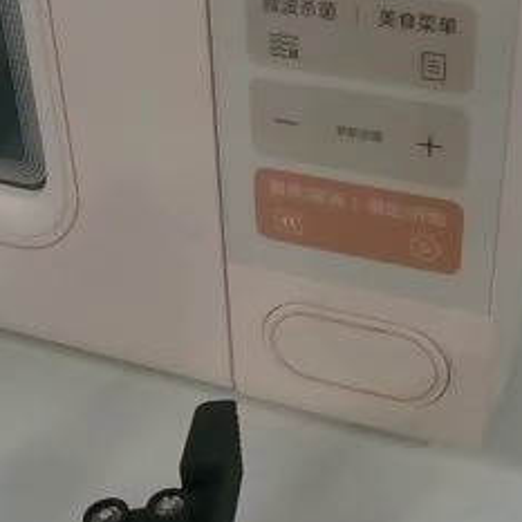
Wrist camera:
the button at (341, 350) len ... 2.2 inches
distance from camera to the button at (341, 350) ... 10.6 inches
